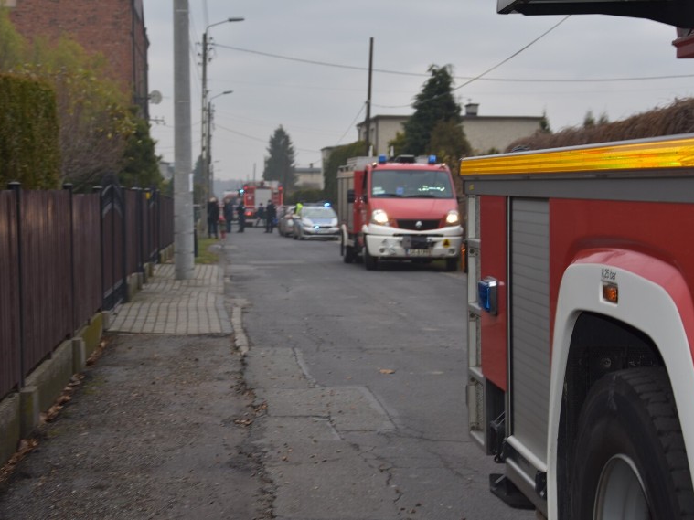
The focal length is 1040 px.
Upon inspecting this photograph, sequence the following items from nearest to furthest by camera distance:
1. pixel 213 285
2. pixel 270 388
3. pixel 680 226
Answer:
pixel 680 226, pixel 270 388, pixel 213 285

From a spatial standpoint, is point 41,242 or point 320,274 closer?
point 41,242

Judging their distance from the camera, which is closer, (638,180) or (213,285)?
(638,180)

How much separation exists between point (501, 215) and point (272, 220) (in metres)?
57.1

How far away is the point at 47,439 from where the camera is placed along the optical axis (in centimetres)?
723

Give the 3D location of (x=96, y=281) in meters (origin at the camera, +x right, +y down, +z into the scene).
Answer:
(-2.86, 0.24, 11.81)

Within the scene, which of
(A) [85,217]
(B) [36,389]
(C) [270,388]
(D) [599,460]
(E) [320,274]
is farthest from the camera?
(E) [320,274]

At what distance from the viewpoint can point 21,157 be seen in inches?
412

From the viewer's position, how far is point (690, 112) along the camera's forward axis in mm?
3832

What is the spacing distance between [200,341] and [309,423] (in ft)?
14.3

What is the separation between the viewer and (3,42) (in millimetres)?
33861

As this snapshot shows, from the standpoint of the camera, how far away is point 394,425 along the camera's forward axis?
776 centimetres

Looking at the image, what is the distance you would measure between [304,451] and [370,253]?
56.0 ft

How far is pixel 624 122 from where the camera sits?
4582 millimetres

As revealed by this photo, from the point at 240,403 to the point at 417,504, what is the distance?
10.1ft

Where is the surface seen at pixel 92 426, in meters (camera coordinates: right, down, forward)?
(-1.89, 1.24, 7.67)

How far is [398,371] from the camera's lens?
10087 mm

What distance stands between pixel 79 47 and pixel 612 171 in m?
35.8

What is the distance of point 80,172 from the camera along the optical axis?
1072 inches

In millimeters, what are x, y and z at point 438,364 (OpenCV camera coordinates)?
(926, 1056, 10516)

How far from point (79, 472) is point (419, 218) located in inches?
706

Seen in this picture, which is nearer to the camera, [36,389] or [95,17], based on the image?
[36,389]

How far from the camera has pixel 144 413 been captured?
8.10m
